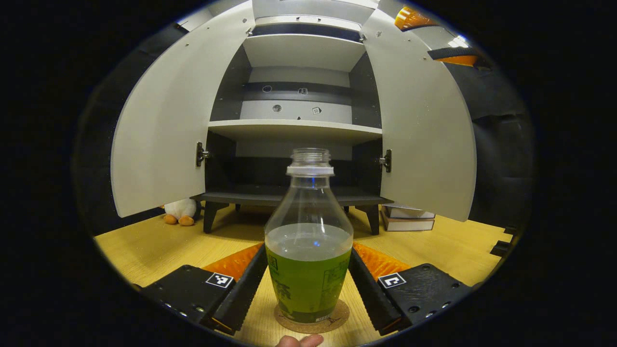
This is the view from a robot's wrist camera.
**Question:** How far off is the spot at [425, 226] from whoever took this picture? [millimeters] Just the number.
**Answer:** 400

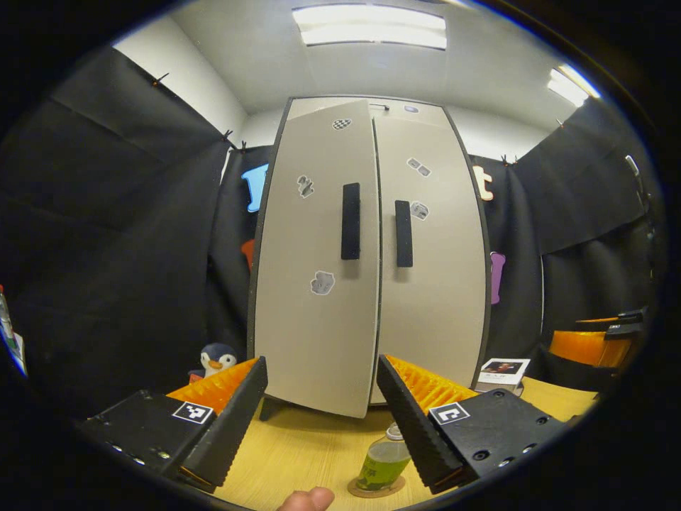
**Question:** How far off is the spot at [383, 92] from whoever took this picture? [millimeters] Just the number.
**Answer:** 1670

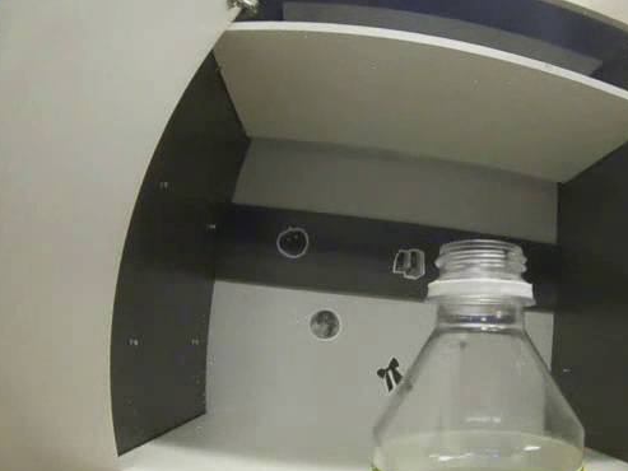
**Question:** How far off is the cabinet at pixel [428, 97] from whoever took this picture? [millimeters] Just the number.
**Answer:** 419

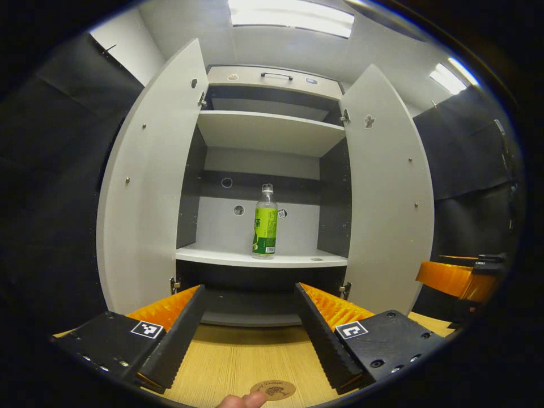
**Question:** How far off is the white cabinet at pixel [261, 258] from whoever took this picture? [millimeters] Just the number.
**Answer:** 446

